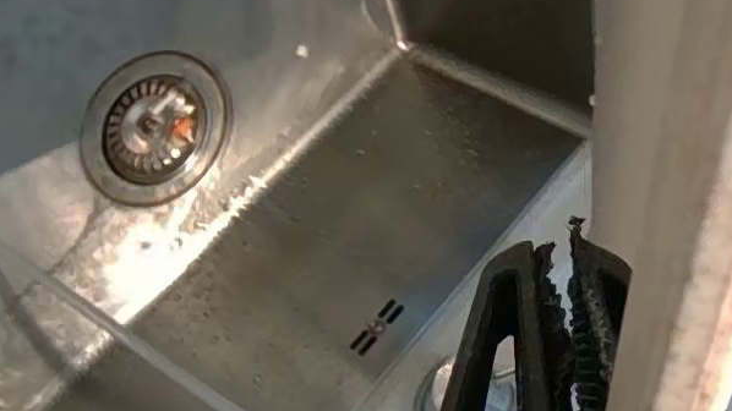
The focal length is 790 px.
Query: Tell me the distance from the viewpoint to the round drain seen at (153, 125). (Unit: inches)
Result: 23.6 in
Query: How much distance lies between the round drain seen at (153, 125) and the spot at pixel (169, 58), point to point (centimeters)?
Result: 5.0 cm
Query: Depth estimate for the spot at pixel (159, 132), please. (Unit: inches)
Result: 23.9 in
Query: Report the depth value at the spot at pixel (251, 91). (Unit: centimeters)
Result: 64.9 cm
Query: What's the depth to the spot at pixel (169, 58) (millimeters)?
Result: 585 mm
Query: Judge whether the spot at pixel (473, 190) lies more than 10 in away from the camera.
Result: Yes
